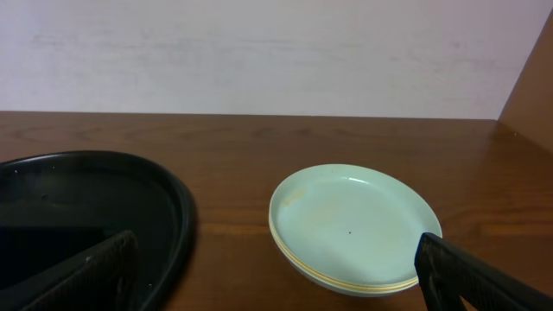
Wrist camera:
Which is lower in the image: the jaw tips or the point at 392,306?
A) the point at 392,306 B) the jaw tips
A
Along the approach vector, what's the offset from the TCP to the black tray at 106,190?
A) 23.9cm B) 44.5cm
A
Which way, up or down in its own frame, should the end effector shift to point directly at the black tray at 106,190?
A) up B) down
B
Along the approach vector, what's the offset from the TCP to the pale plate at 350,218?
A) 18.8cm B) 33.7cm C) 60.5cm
A
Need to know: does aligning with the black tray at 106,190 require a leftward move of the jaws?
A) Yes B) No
A
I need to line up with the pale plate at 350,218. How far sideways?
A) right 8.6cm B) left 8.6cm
A
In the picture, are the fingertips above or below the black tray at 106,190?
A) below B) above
A
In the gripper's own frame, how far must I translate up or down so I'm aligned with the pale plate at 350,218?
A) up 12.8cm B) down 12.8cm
B
